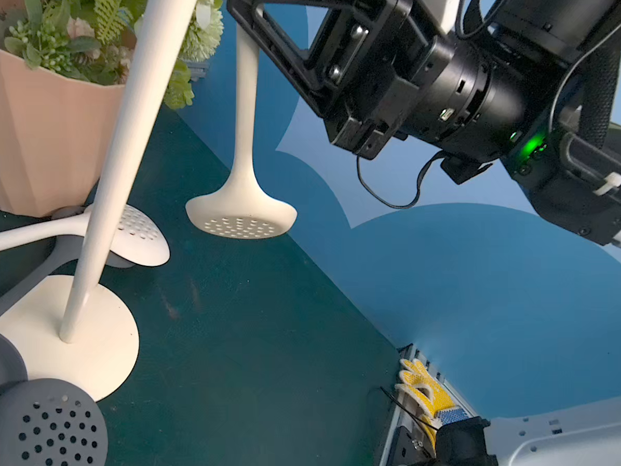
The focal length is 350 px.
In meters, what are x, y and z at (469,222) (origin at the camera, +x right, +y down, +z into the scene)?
(0.254, -0.010, 0.636)

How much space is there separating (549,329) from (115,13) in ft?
2.414

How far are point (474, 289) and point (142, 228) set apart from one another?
565 mm

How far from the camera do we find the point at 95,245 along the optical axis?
0.227 meters

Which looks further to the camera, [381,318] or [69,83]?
[381,318]

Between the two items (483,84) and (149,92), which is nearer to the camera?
(149,92)

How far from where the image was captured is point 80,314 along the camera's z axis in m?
0.273

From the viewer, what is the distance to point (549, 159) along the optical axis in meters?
0.258

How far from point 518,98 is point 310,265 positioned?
1.515ft

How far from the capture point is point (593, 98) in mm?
250

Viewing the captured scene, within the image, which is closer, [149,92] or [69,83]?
[149,92]

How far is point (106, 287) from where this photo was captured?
36.5cm

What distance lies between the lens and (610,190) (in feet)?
0.844

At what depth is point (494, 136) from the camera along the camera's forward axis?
0.257 metres

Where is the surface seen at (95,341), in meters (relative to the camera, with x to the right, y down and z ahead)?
(-0.221, 0.103, 0.316)

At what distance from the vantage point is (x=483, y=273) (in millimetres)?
653

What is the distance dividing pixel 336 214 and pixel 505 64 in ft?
1.511

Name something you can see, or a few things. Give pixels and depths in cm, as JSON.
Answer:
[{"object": "pink flowerpot", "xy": [3, 117], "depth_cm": 26.6}]
